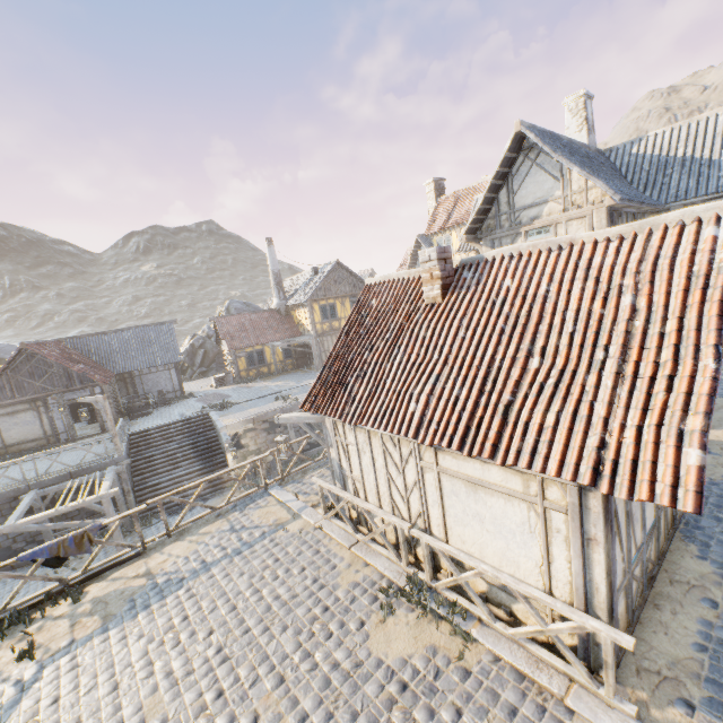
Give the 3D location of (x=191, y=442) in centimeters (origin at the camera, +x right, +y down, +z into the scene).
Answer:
(-986, 469, 2097)

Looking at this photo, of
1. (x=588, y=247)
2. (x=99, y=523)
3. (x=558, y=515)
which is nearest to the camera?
(x=558, y=515)

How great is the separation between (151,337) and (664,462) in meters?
31.1

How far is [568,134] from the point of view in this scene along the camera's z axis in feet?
51.0

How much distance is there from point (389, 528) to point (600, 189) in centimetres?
1115

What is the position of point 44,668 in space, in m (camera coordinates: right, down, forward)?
(-5.68, 5.50, 6.48)

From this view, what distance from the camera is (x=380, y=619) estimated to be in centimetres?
637

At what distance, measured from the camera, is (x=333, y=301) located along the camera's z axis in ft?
103

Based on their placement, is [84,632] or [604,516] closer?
[604,516]

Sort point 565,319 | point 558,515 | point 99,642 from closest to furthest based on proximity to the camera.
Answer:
point 558,515 → point 565,319 → point 99,642

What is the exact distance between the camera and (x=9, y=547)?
1525 cm

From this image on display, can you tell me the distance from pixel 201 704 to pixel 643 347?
8150 millimetres

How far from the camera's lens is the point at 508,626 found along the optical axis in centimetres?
587

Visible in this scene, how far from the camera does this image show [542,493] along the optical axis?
4902 millimetres

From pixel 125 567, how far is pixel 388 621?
6.81 meters

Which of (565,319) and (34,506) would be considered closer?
(565,319)

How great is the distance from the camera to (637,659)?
16.7 ft

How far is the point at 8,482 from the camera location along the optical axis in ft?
52.6

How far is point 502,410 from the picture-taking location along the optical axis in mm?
5543

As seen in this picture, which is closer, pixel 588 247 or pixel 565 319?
pixel 565 319

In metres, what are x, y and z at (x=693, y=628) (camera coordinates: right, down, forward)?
(4.94, 3.98, 5.38)

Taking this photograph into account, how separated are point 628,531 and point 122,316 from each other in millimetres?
94614

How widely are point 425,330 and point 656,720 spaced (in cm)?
648
